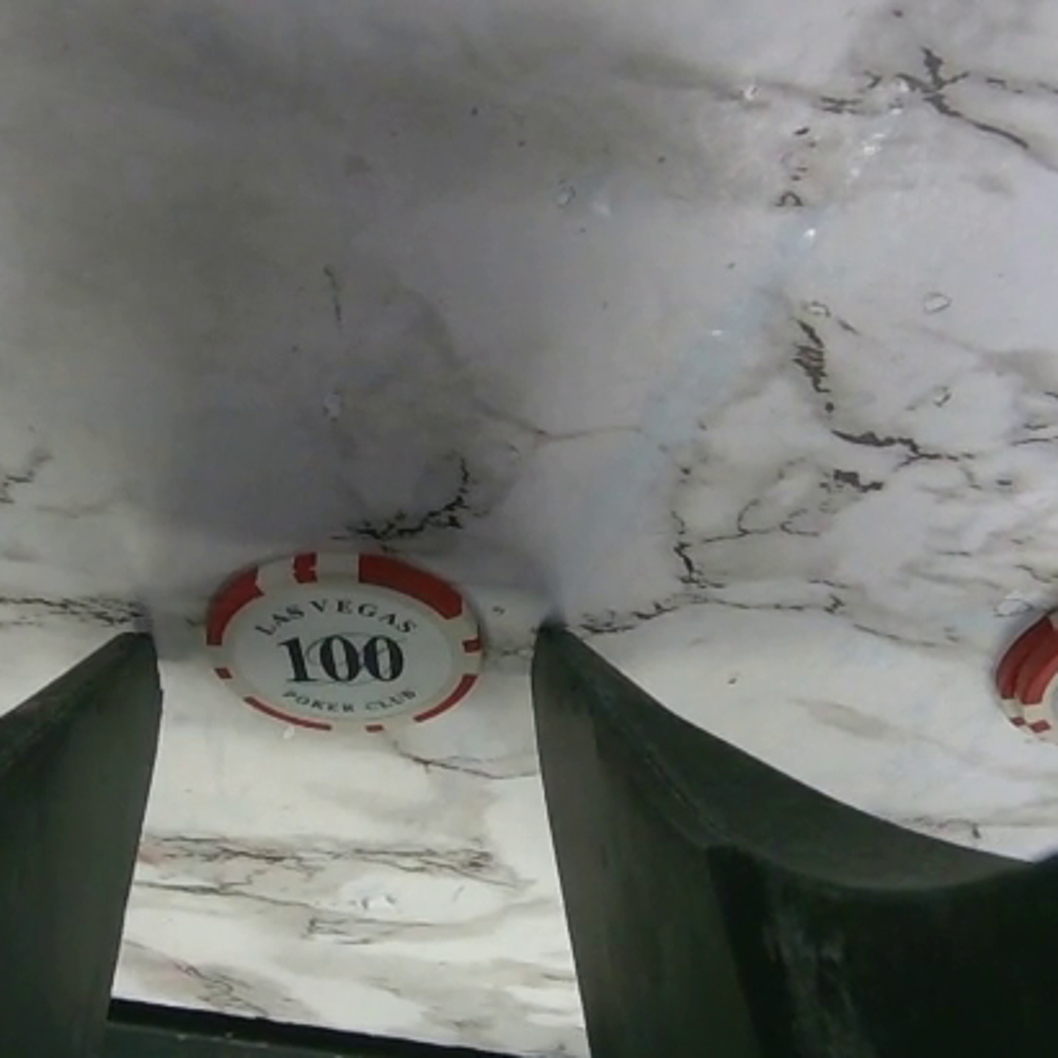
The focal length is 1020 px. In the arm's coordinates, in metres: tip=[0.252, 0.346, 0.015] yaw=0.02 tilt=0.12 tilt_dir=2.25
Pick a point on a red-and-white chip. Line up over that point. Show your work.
Red-and-white chip: pixel (331, 641)
Going straight down, the gripper lands at: (345, 641)
Gap right in the image ~ -0.002 m
Gap up in the image ~ -0.001 m
Image right, in the arm's axes = (cos(yaw), sin(yaw)) = (cos(0.02), sin(0.02)) = (1.000, 0.020)
Image up, in the arm's axes = (-sin(yaw), cos(yaw)) = (-0.020, 1.000)
Move = gap right * image right + gap up * image up = -0.002 * (1.000, 0.020) + (-0.001) * (-0.020, 1.000) = (-0.002, -0.001) m
New position = tip + move = (0.252, 0.346) + (-0.002, -0.001) = (0.250, 0.345) m
Length of the move = sqrt((-0.002)**2 + (-0.001)**2) = 0.002 m
Lined up already (within 0.02 m)? 0.002 < 0.02, so yes
